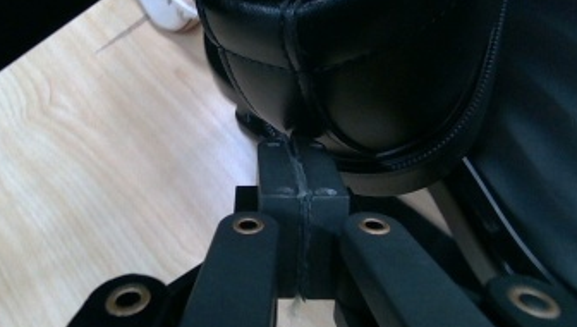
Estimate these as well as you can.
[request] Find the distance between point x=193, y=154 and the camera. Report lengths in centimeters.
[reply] 29.5 cm.
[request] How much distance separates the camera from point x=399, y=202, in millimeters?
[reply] 247 mm.
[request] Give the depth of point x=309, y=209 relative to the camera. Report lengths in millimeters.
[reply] 82 mm.
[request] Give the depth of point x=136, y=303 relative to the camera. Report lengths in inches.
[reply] 2.2 in.
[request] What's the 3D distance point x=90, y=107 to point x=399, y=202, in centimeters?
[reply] 27.9 cm.
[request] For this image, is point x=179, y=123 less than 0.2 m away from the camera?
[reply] No.
